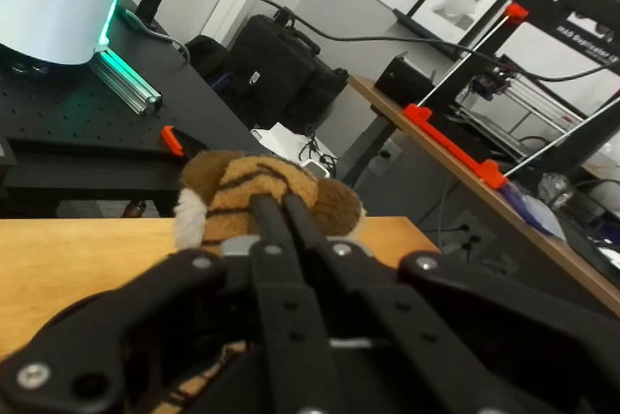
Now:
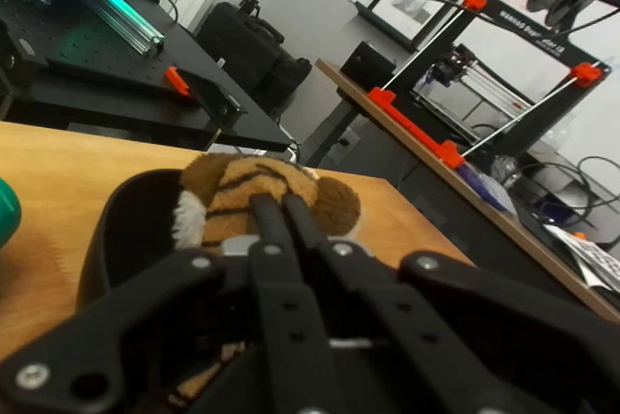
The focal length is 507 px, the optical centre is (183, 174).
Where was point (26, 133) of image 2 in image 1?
out of view
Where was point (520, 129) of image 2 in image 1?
[571, 144]
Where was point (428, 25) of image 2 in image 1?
[470, 32]
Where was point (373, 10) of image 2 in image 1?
[413, 17]
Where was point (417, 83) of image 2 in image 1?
[458, 96]
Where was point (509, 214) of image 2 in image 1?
[557, 239]
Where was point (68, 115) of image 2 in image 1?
[51, 194]
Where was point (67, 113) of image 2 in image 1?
[57, 192]
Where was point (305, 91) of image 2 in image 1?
[343, 102]
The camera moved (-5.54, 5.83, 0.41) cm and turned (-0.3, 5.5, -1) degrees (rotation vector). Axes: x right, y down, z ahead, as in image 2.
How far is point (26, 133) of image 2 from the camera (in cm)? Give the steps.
Same point in image 1: out of view, so can't triangulate
Depth ≈ 32.1 cm
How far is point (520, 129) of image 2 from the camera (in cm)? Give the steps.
Same point in image 1: (571, 144)
Lens distortion: small
With the camera's turn undone = (571, 144) rotated by (0.3, -5.5, 1) degrees = (499, 149)
Parallax in x = 499 - 520 = -21 px
Pixels from centre = 499 - 183 = 316 px
Depth = (focal length · move right - pixels from centre · move ahead) / parallax = (507 · (-5.54) - 316 · 0.41) / (-21) = (-2808.78 - 129.56) / (-21) = -2938.34 / (-21) = 139.9 cm
